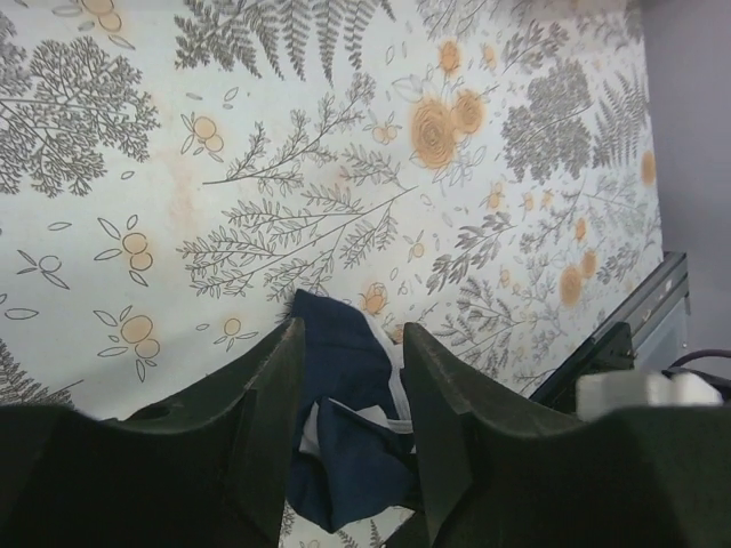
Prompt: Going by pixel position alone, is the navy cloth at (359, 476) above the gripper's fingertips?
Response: no

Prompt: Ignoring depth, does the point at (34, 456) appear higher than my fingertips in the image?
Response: no

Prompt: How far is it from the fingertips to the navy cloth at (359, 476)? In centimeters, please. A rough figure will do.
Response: about 11 cm

